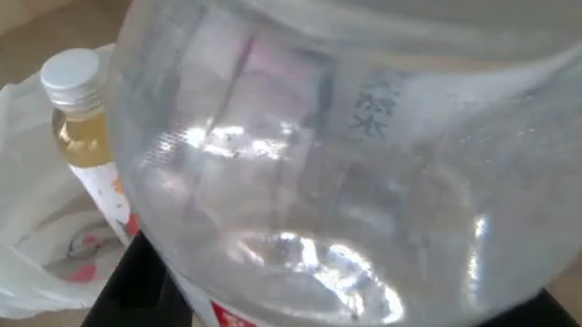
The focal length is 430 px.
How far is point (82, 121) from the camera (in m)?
0.263
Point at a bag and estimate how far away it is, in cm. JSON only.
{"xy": [13, 231], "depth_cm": 36.2}
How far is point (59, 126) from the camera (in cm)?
27.0
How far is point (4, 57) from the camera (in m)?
0.580
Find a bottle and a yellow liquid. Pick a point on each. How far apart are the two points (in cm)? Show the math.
Bottle: pixel (72, 69), depth: about 24.6 cm
Yellow liquid: pixel (79, 133), depth: about 26.6 cm
Gap across the image: about 3.4 cm
Depth gap = 26.6 - 24.6 = 2.0 cm
Straight-line distance = sqrt(gap across the image^2 + depth gap^2) = sqrt(3.4^2 + 2.0^2) = 3.9 cm
